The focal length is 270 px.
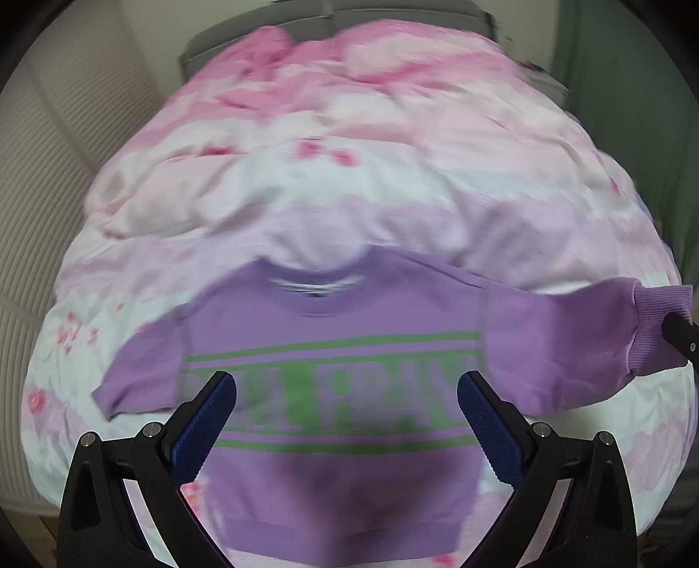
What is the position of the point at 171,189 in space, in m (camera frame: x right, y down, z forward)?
(-0.286, -0.176, 0.346)

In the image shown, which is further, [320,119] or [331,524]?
[320,119]

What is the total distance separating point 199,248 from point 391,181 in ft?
0.872

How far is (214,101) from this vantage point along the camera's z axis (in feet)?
1.732

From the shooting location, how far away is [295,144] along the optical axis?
12.29 inches

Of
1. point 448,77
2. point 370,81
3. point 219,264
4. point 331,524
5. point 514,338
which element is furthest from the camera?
point 370,81

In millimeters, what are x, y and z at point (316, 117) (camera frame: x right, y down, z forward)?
(-56, -330, 412)

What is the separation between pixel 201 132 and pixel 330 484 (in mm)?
574

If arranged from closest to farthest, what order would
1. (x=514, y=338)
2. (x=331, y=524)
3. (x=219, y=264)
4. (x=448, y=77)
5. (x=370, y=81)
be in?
(x=331, y=524), (x=514, y=338), (x=219, y=264), (x=448, y=77), (x=370, y=81)

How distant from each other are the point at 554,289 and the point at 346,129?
1.269ft

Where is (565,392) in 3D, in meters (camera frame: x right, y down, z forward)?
(0.249, 0.108, 0.216)

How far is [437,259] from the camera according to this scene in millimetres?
287

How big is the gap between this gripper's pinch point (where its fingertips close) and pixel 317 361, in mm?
142

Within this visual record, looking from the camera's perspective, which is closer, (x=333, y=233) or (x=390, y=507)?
(x=390, y=507)

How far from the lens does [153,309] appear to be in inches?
11.97

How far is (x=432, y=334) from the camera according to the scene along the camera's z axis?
0.873ft

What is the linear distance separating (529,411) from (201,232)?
0.470 metres

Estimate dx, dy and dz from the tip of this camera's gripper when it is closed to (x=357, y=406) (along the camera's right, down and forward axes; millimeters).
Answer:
(11, 74, 122)

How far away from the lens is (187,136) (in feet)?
1.237

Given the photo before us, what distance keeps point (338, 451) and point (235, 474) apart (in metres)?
0.131

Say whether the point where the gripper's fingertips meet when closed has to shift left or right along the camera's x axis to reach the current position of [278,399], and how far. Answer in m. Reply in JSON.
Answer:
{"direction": "left", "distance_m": 0.071}

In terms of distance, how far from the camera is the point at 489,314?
0.270 metres

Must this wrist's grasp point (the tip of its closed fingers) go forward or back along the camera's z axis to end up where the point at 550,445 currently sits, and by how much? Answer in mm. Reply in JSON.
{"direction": "back", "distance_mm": 77}

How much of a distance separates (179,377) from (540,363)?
16.28 inches

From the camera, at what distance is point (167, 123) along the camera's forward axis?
561 mm

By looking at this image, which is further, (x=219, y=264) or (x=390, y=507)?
(x=219, y=264)

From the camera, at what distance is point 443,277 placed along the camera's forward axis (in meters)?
0.288
